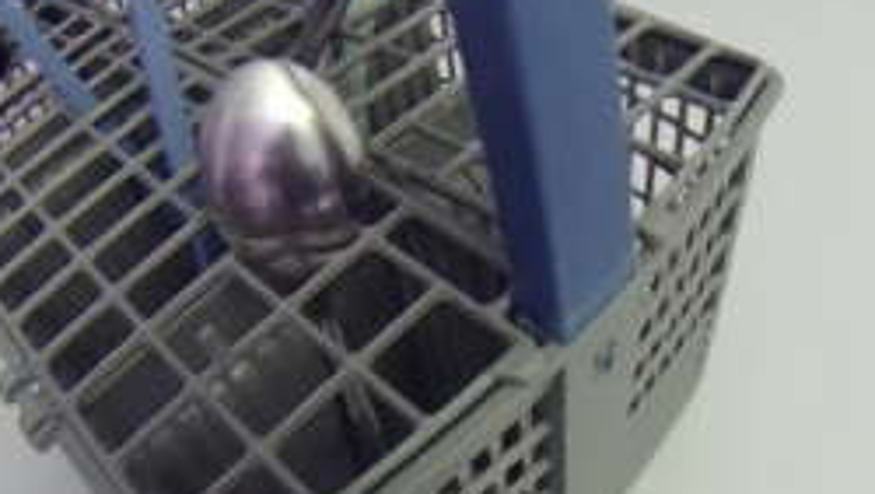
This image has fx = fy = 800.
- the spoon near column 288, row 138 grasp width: 1 inch
